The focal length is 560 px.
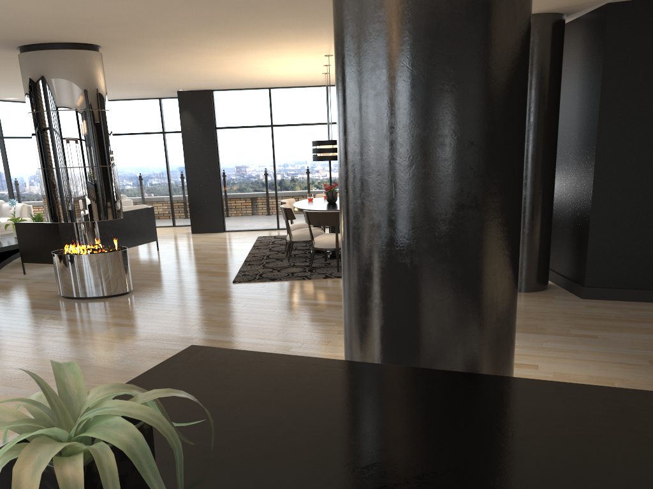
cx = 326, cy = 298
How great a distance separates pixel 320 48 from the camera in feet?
22.0

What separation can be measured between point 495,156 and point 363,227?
1.98ft

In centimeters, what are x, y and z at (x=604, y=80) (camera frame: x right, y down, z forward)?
(255, -200, 517)

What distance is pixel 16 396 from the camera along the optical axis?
3906 mm

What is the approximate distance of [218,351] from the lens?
152cm

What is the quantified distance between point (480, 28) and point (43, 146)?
543cm

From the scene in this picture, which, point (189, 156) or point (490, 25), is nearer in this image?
point (490, 25)

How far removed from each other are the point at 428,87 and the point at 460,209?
49 centimetres

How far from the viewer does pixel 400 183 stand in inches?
86.9

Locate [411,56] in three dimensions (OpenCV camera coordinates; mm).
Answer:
(315, -897, 2084)

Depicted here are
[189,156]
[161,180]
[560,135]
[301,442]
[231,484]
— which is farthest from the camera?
[161,180]

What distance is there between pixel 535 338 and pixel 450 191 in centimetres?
281

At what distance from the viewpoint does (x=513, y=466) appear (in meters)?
0.93

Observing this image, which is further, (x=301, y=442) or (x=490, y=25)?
(x=490, y=25)

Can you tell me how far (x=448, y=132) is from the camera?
85.4 inches

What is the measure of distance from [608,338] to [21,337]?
5.14m

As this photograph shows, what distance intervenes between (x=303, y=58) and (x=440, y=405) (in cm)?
720

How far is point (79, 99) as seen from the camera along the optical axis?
5.94 metres

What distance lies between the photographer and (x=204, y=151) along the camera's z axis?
11.0 meters

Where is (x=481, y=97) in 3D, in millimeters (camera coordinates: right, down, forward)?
(599, -779, 2182)

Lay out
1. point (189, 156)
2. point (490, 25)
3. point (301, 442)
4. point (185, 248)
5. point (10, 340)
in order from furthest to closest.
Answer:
1. point (189, 156)
2. point (185, 248)
3. point (10, 340)
4. point (490, 25)
5. point (301, 442)

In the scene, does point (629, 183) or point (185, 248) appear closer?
point (629, 183)

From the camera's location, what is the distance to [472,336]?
95.7 inches
